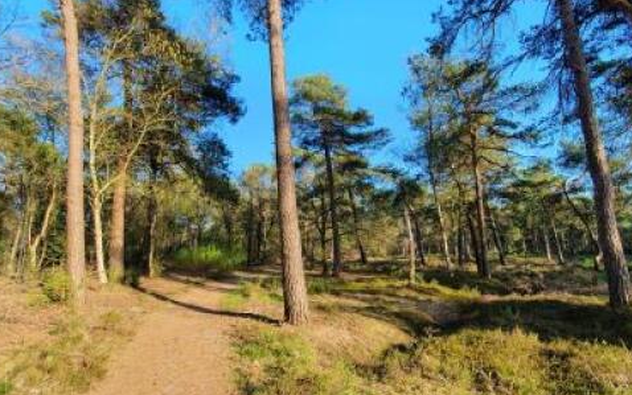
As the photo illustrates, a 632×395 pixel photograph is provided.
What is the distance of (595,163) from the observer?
27.5 feet

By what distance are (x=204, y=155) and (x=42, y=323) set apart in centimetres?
880

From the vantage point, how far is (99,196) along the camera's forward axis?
1151 centimetres

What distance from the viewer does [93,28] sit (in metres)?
11.8

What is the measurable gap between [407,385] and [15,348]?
5218mm

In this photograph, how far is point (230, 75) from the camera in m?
14.5

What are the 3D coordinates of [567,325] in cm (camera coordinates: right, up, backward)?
(461, -236, -748)

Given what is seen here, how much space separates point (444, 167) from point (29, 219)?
18.7 m

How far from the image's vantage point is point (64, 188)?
17.1m

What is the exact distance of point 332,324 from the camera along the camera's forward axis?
7.87 m

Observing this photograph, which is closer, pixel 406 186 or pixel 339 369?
pixel 339 369

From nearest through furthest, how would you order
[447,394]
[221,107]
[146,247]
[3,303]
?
[447,394]
[3,303]
[221,107]
[146,247]

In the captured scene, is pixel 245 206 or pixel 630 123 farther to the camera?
pixel 245 206

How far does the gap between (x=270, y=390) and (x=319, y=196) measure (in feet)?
75.2

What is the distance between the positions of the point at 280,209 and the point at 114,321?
3.71 meters

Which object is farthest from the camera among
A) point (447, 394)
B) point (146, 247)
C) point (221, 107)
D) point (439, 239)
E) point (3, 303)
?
point (439, 239)

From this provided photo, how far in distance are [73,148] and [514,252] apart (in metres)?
62.5

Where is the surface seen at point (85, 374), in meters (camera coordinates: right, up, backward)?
(-2.92, -2.24, -4.90)

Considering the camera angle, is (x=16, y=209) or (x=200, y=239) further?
(x=200, y=239)

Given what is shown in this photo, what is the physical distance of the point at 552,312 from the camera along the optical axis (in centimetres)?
854

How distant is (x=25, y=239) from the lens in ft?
53.4

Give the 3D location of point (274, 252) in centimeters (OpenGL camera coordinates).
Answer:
(-449, -598, -4288)

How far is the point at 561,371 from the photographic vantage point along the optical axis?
568cm
